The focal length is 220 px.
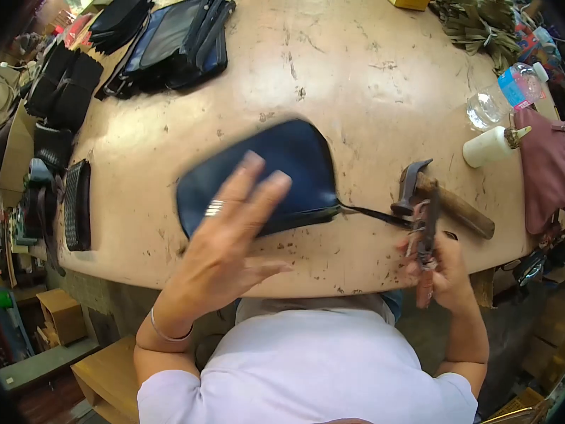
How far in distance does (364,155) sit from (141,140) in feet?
1.222

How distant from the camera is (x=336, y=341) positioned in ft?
0.652

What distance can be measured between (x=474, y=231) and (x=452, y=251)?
157 mm

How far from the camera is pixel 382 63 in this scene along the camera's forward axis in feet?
0.899

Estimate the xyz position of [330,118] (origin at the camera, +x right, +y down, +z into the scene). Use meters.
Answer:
(0.067, -0.134, 0.283)

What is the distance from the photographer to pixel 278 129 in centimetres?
22.0

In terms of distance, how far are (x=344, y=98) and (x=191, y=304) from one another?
0.323 m

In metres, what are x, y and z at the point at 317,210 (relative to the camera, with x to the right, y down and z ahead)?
(0.034, -0.002, 0.212)

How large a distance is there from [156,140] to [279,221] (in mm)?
264

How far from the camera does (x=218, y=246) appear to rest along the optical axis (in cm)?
15.9

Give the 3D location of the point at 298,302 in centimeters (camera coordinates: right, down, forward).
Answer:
(2.4, 14.0, 31.5)

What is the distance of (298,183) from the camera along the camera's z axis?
21.8 centimetres

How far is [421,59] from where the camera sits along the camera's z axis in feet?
0.860

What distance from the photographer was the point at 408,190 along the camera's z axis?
0.247m

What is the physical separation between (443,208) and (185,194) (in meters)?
0.366

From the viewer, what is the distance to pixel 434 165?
0.264m

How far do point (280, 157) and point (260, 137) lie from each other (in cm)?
3.4

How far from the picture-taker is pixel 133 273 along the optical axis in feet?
1.002
